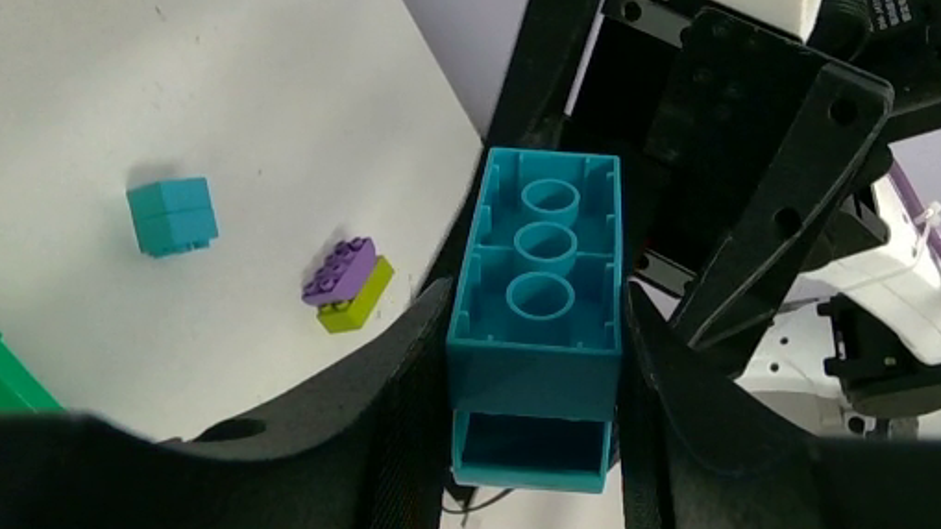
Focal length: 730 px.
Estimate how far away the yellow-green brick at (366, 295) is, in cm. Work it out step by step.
True span ≈ 6.5 cm
Edge pixels: (327, 328), (393, 273)
Span in pixels = sqrt((393 - 327)^2 + (328 - 273)^2) = 86 px
Depth = focal length * true span / span in pixels = 730 * 6.5 / 86 = 55.2 cm
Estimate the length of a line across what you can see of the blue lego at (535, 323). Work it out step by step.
True span ≈ 7.3 cm
Edge pixels: (525, 485), (547, 151)
Span in pixels = sqrt((547 - 525)^2 + (485 - 151)^2) = 335 px
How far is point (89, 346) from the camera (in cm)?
39.3
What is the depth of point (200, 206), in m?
0.438
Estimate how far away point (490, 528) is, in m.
0.694
